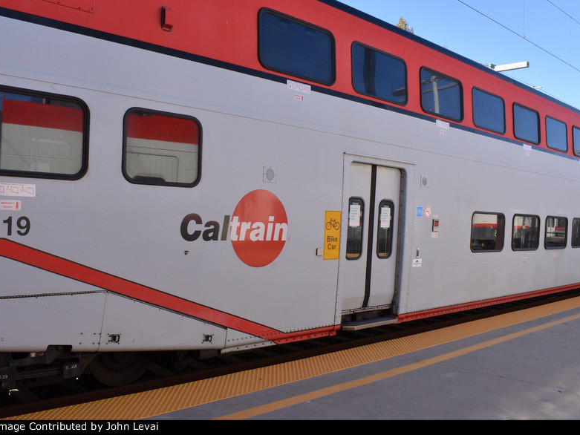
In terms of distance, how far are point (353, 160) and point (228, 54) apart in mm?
1953

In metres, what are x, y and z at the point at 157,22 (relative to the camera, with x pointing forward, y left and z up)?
(4.11, 1.14, 1.67)

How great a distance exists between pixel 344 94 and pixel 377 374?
306cm

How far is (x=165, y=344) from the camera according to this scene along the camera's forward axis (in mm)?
4139

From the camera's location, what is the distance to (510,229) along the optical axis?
8.56m

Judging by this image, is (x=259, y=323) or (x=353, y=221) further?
(x=353, y=221)

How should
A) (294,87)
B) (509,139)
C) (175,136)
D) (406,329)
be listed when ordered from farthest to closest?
(509,139), (406,329), (294,87), (175,136)

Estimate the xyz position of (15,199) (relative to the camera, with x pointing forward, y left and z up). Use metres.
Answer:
(3.37, 1.96, 0.13)

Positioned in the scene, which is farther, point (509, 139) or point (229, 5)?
point (509, 139)

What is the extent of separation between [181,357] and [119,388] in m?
0.71

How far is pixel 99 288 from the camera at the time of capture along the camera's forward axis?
374 centimetres

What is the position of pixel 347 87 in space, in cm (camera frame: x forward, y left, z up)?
(570, -65, 150)

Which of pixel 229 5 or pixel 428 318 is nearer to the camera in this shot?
pixel 229 5

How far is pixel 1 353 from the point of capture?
3.54 metres

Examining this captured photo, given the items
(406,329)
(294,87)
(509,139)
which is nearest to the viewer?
(294,87)

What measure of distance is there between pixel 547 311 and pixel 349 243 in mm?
4816

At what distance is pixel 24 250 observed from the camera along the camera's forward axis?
3394 millimetres

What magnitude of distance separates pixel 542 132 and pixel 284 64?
657cm

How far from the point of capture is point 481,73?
8096mm

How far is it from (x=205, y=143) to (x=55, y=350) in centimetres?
211

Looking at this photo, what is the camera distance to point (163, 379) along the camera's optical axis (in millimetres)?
4465

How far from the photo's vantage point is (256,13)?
4.85 meters

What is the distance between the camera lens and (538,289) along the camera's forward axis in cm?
961
